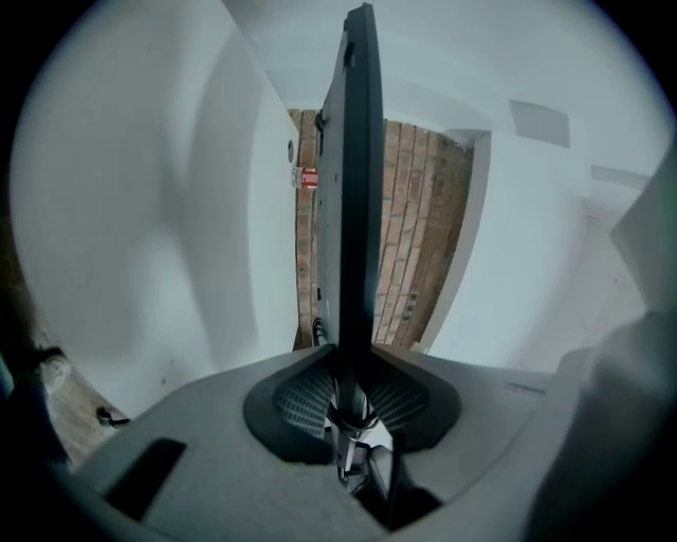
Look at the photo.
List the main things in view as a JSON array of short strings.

["upright dark-edged panel", "brick surface", "white surface on the left", "red and white label", "gripper"]

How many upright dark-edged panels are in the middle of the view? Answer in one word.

One

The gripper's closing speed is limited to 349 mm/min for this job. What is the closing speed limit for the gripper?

349 mm/min

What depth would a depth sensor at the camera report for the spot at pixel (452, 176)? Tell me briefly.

0.577 metres.

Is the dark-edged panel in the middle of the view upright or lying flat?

The panel is standing upright.

